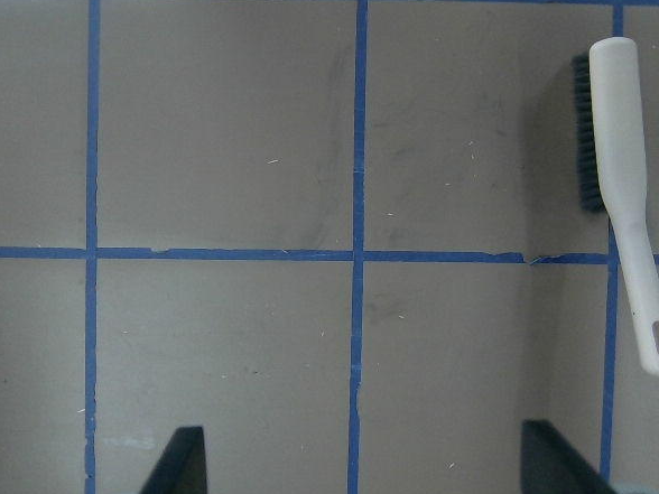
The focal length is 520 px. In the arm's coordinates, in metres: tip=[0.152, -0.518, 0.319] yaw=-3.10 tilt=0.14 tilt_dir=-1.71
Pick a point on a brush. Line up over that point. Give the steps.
Brush: at (608, 100)
Going straight down, the gripper lands at: (329, 322)
Gap right in the image ≈ 0.229 m
Gap up in the image ≈ 0.183 m
Image right, in the arm's axes = (cos(yaw), sin(yaw)) = (cos(-3.10), sin(-3.10)) = (-0.999, -0.042)
Image up, in the arm's axes = (-sin(yaw), cos(yaw)) = (0.042, -0.999)
Move = gap right · image right + gap up · image up = 0.229 · (-0.999, -0.042) + 0.183 · (0.042, -0.999) = (-0.221, -0.192) m
New position = tip + move = (0.152, -0.518) + (-0.221, -0.192) = (-0.069, -0.710) m
Length of the move = √((-0.221)² + (-0.192)²) = 0.293 m
Lined up before the move (within 0.02 m)? 0.293 ≥ 0.02, so no
